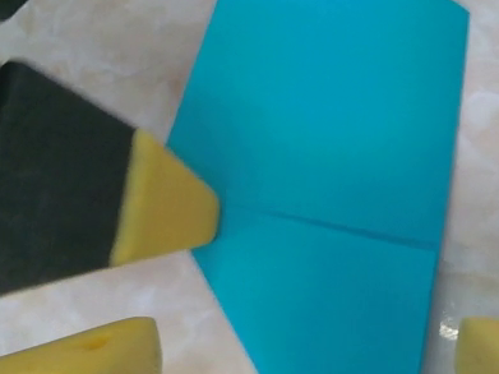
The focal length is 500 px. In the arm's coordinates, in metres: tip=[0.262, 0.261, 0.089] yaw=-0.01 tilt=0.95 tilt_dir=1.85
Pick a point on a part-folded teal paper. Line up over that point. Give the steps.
Part-folded teal paper: at (319, 111)
Spot straight below the gripper: (402, 361)
Error right in the image ≈ -0.023 m
Error up in the image ≈ 0.093 m
Image right, in the arm's axes = (cos(yaw), sin(yaw)) = (cos(-0.01), sin(-0.01)) = (1.000, -0.010)
Image up, in the arm's axes = (-sin(yaw), cos(yaw)) = (0.010, 1.000)
Move = error right × image right + error up × image up = -0.023 × (1.000, -0.010) + 0.093 × (0.010, 1.000) = (-0.022, 0.093) m
New position = tip + move = (0.262, 0.261) + (-0.022, 0.093) = (0.240, 0.354) m
Distance to move = √((-0.022)² + 0.093²) = 0.096 m
Lined up before moving (within 0.02 m)? 0.096 ≥ 0.02, so no
